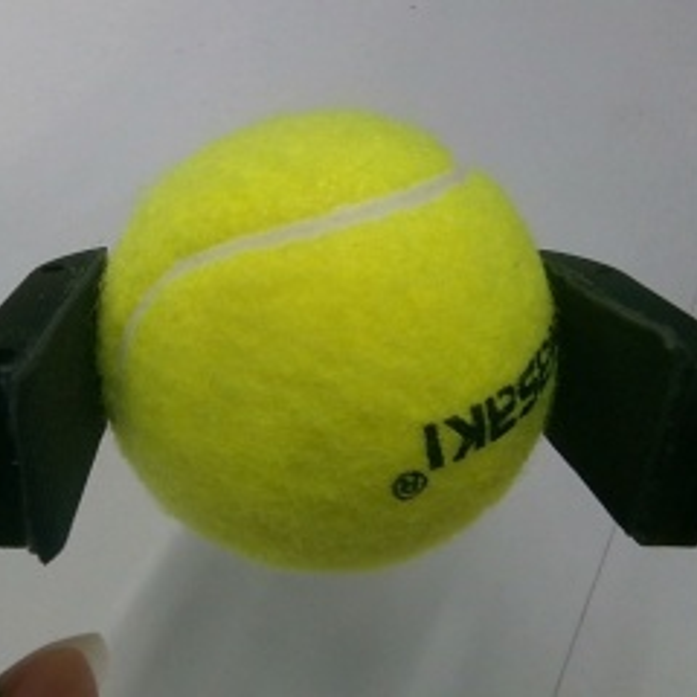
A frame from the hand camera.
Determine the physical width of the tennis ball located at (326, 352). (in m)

0.065 m

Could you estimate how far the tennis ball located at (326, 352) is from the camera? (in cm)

7.8 cm

